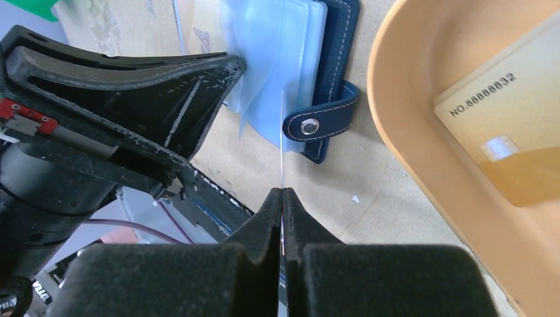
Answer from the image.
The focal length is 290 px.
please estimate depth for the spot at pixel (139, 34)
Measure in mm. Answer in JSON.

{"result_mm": 303}

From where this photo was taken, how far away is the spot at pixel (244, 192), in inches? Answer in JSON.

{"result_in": 12.0}

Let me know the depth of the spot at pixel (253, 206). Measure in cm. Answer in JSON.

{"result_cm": 30.4}

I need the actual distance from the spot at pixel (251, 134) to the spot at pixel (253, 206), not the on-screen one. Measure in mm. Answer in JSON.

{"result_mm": 91}

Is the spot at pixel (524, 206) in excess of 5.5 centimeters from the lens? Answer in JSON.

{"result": true}

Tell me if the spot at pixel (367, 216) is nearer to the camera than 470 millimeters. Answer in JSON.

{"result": true}

